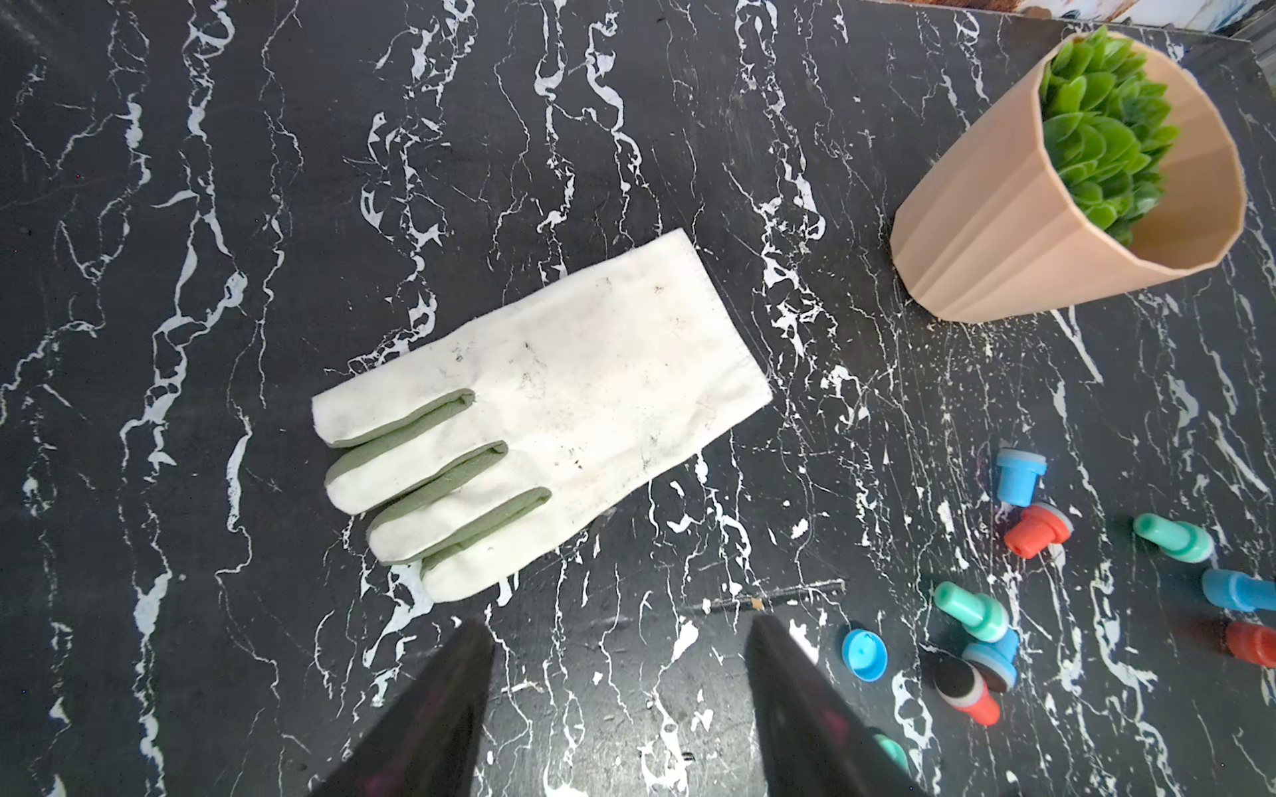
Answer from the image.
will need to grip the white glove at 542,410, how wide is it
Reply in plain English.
About 5.3 inches, judging by the image.
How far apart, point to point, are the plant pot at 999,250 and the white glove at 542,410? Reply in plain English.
I get 11.1 inches.
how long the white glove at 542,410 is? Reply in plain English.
9.7 inches end to end.
